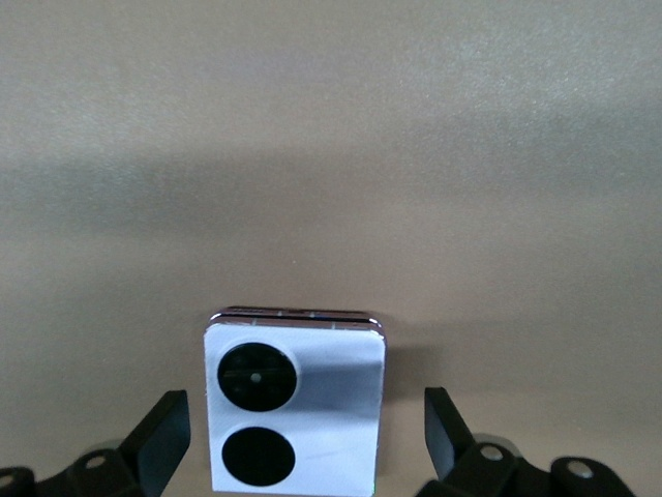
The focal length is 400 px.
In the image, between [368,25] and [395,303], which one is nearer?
[368,25]

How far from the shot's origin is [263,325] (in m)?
0.151

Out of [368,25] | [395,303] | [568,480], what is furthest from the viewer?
[395,303]

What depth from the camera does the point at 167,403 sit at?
0.446ft

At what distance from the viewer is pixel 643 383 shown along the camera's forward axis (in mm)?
172

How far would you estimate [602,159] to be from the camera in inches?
5.82

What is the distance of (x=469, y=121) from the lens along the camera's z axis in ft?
0.478

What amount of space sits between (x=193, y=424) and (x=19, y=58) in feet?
0.532

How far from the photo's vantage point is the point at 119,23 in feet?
0.460

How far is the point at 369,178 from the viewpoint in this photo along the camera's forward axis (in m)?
0.152

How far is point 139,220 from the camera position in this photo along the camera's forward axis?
159mm

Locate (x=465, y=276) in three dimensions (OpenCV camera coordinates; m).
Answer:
(0.053, 0.011, 0.161)

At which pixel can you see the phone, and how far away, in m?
(298,403), 0.158 m

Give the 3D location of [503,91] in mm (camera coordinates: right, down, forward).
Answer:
(61, -57, 143)

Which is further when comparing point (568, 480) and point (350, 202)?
point (350, 202)

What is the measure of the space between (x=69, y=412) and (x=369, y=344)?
0.145 meters

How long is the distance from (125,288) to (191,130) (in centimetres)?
7.2
